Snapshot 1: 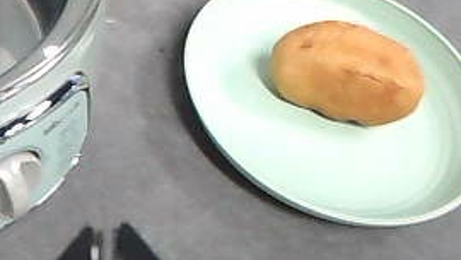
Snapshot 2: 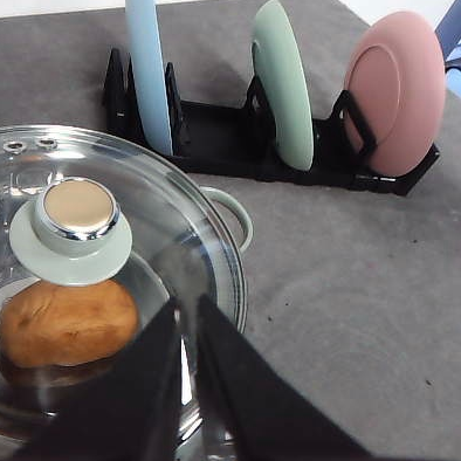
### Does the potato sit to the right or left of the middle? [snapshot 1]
right

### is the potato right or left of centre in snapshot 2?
left

